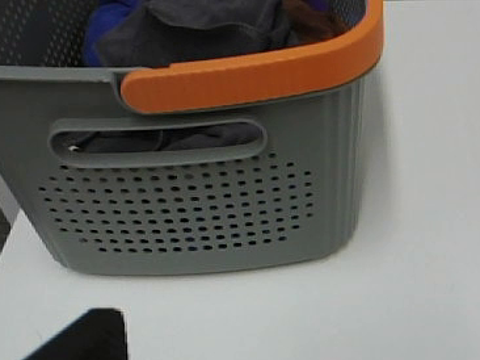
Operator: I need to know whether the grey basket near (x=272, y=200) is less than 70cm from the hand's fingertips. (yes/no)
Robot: yes
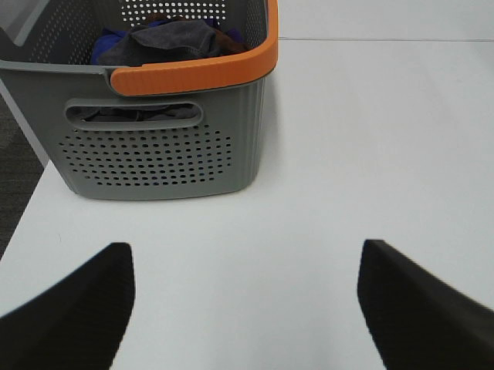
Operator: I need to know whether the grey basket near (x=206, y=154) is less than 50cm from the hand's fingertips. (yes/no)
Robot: yes
